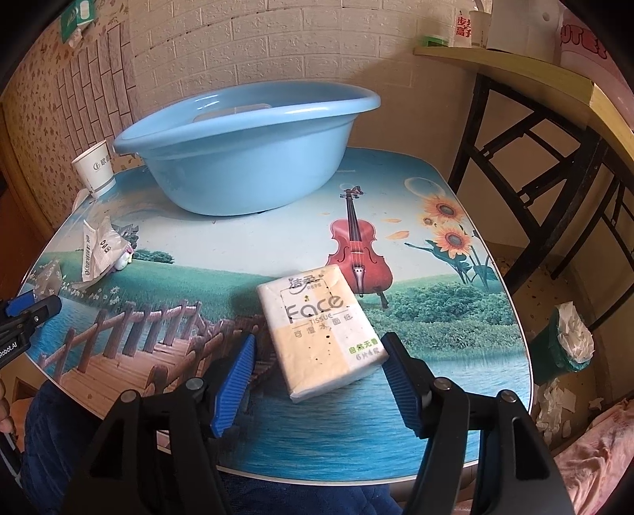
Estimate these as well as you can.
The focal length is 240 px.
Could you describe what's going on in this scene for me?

A gripper with black arms and blue pads is positioned around a packet of face tissues on a table with a colorful printed landscape. A large light blue plastic tub sits toward the back, with a paper cup and some crumpled packaging on the left. A wooden-topped stand with black legs and a small bin with litter around it are on the right.

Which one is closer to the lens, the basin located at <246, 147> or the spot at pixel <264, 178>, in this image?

Of the basin located at <246, 147> and the spot at pixel <264, 178>, the camera is closer to the basin located at <246, 147>.

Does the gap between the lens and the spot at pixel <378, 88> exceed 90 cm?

No.

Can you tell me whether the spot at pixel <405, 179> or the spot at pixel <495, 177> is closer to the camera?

Of the spot at pixel <405, 179> and the spot at pixel <495, 177>, the lower depth value goes to the spot at pixel <405, 179>.

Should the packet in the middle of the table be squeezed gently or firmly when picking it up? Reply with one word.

Gently

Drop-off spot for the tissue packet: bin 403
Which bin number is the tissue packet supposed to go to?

Bin 403

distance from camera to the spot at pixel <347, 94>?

The camera depth at the spot at pixel <347, 94> is 21.1 cm.

